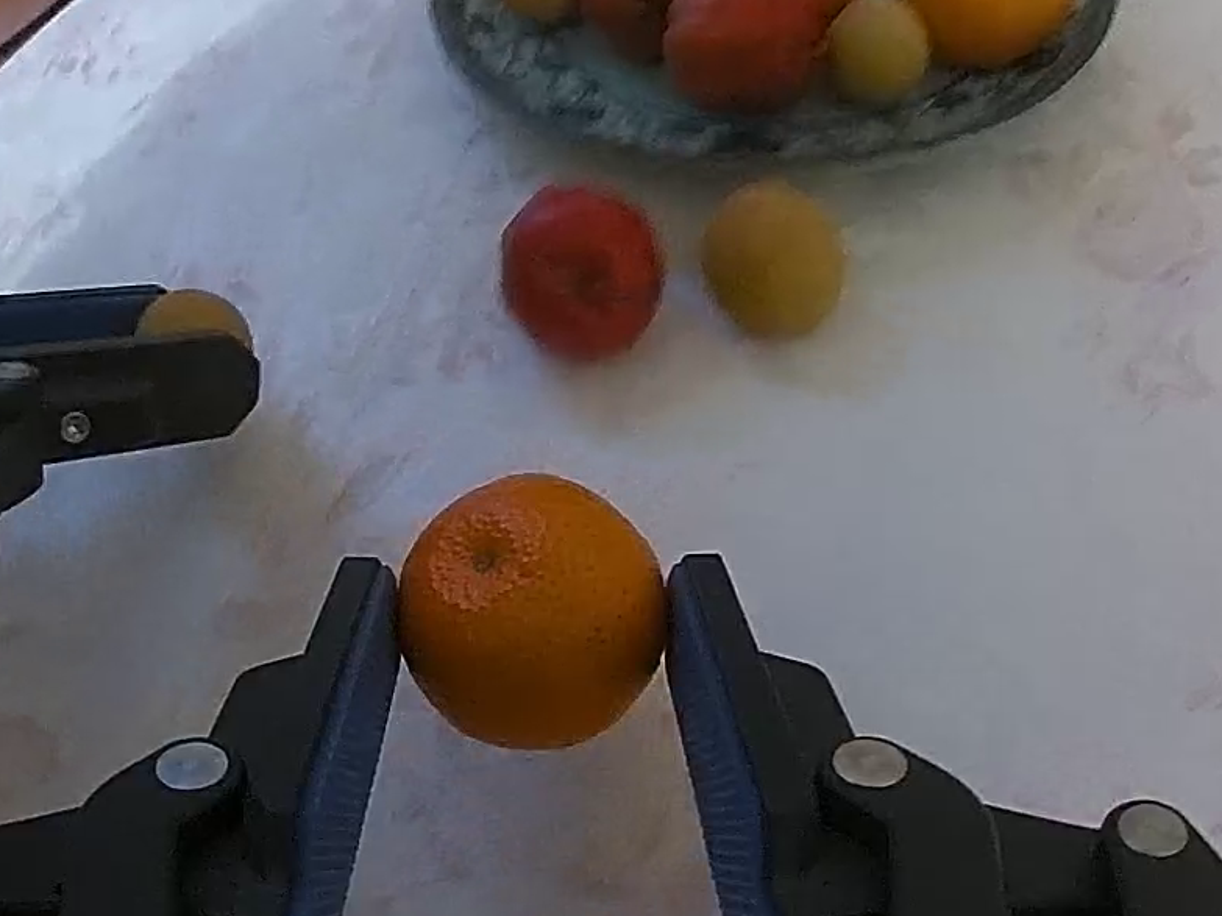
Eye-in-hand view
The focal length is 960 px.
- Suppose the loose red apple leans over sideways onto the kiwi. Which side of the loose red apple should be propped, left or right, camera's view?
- right
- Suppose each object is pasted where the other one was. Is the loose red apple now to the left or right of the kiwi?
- right
